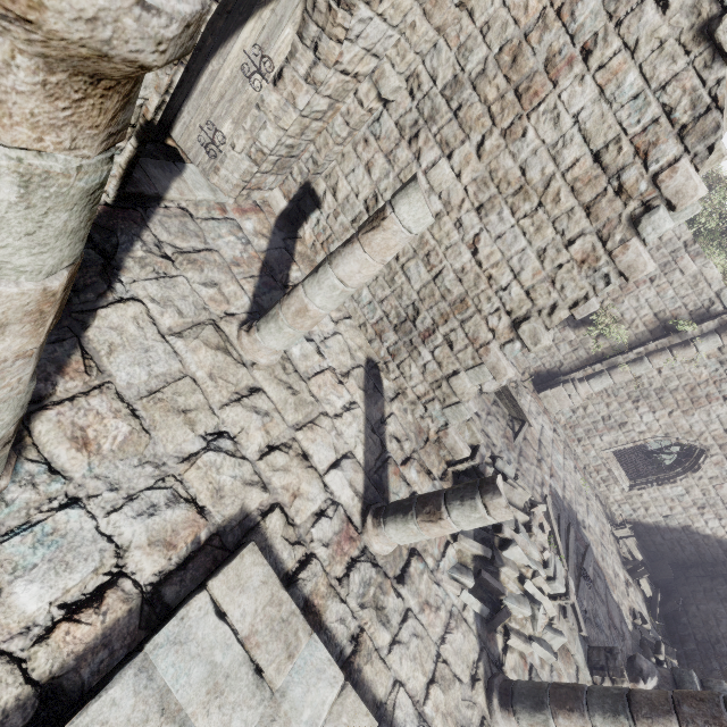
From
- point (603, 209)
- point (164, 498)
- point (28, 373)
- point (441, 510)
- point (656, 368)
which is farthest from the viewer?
point (656, 368)

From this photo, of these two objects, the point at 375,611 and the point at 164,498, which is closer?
the point at 164,498

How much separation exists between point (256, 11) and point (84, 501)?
6.43 m

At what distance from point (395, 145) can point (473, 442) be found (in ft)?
20.0

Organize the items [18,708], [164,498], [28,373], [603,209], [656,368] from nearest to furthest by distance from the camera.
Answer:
[28,373] < [18,708] < [164,498] < [603,209] < [656,368]

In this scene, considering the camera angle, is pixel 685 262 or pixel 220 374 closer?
pixel 220 374

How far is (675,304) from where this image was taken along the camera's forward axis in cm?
1282

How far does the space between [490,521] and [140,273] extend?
5.55 metres

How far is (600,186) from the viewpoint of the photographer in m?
5.25

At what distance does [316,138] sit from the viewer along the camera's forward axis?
21.6 feet

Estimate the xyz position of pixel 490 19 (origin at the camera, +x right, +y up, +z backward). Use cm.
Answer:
(184, 500, -529)

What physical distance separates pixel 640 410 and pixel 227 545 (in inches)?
637

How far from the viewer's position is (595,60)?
16.0ft

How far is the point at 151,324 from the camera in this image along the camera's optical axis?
4.63 meters

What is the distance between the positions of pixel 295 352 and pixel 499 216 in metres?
4.05

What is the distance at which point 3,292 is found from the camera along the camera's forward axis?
45.0 inches

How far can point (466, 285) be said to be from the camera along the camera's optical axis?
6551 mm

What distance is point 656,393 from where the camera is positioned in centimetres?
1396

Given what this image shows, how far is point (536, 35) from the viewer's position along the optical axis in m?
5.10

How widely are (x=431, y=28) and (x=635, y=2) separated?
2.58 metres

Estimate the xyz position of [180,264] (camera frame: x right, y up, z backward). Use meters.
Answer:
(-2.70, 1.46, -5.35)

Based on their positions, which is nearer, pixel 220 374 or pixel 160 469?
pixel 160 469

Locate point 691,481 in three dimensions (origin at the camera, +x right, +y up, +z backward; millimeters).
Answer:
(12875, -4619, -14281)
